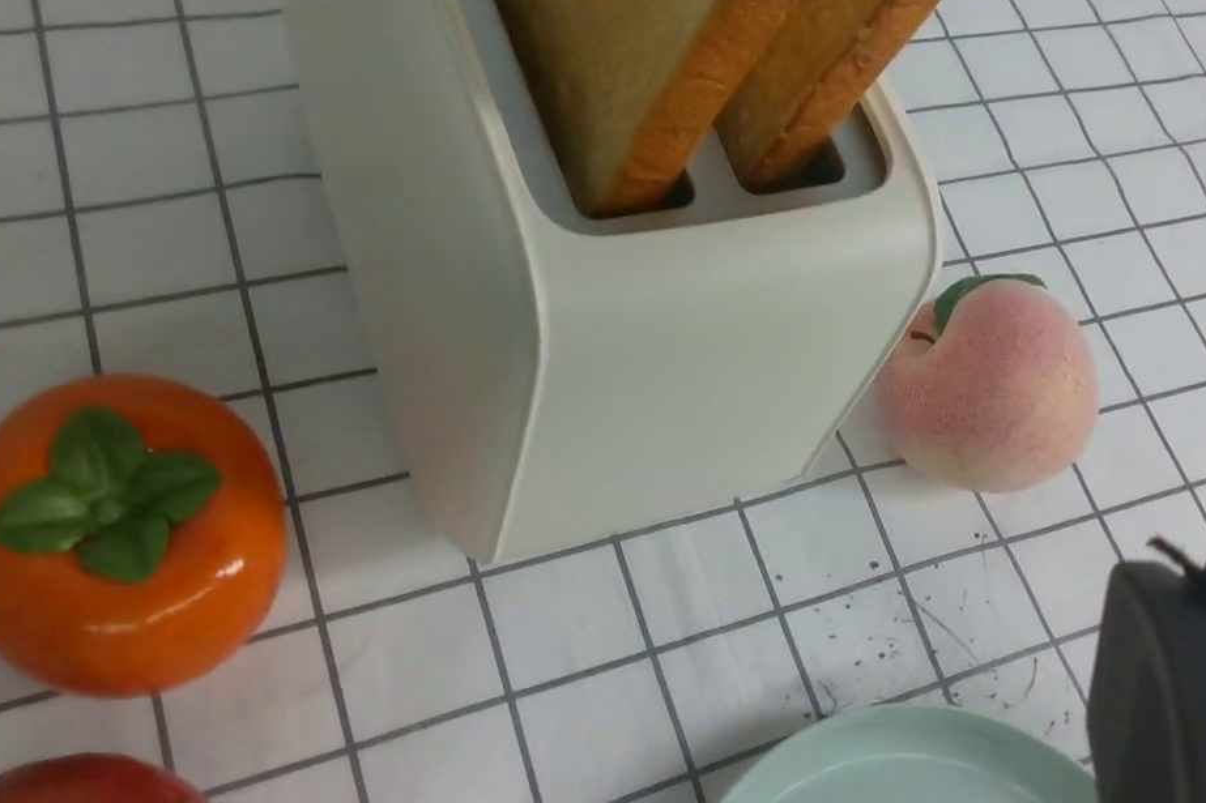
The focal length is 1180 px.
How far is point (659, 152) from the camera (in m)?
0.279
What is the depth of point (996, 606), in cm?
44.1
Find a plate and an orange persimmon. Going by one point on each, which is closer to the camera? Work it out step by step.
Plate: pixel (894, 752), depth ~ 39.4 cm
Orange persimmon: pixel (116, 533), depth ~ 31.2 cm
Compare the depths: 31.2 < 39.4
Closer: orange persimmon
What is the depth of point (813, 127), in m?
0.299
